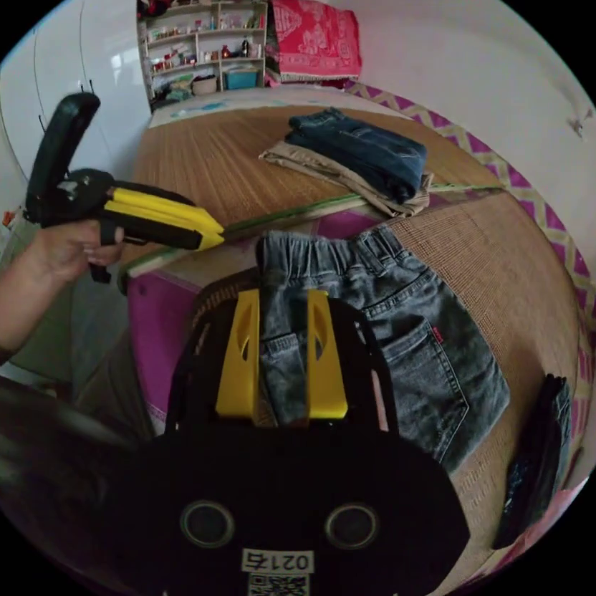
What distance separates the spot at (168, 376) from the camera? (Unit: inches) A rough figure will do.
about 10 inches

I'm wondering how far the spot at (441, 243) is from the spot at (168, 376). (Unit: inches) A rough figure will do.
about 25 inches

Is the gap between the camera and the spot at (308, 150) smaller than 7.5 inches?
no

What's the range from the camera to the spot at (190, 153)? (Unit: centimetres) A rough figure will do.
about 54 centimetres

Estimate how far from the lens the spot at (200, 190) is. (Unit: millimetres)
about 433 millimetres

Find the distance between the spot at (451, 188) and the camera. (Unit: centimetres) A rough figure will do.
about 63 centimetres

